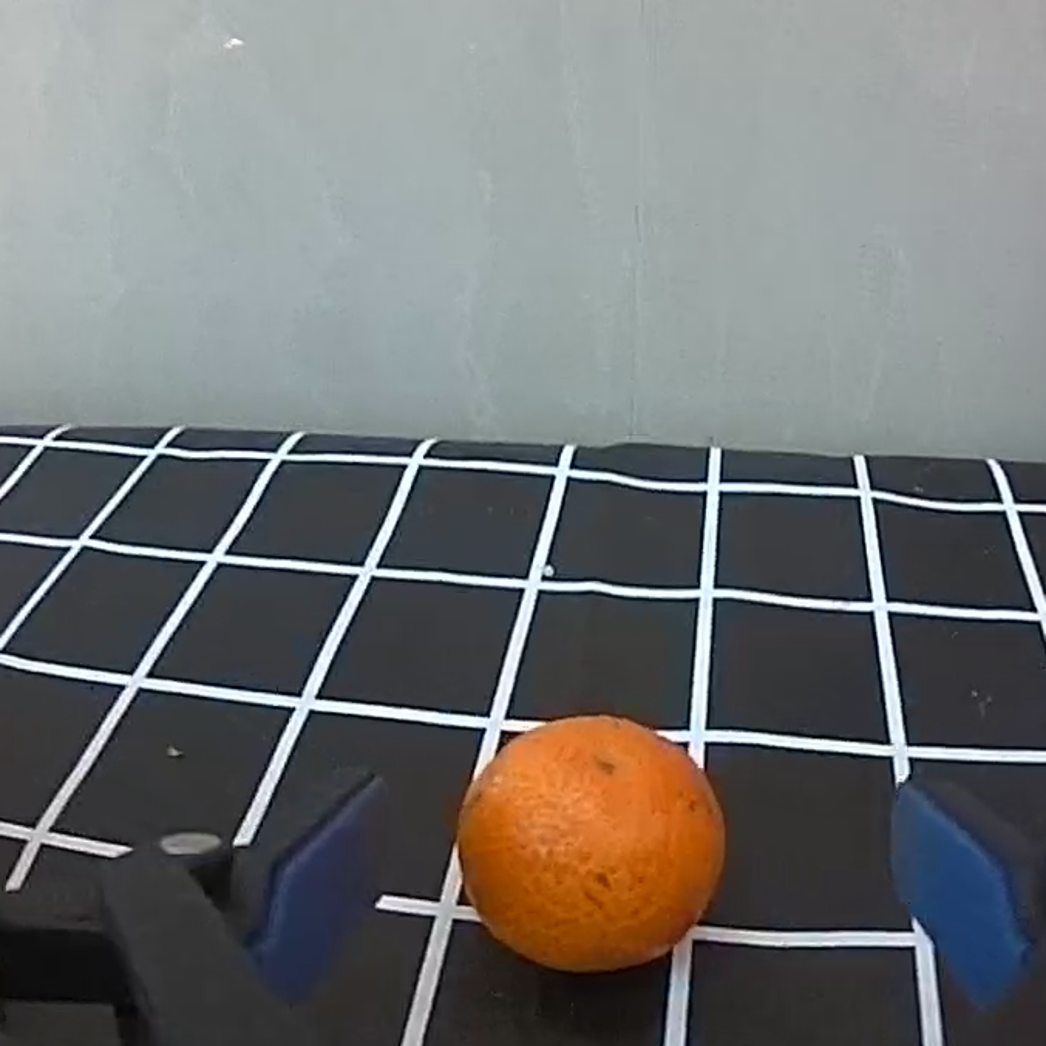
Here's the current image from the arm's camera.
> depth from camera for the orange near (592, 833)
The depth is 5.9 in.
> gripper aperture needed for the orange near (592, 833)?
It measures about 1.5 in.
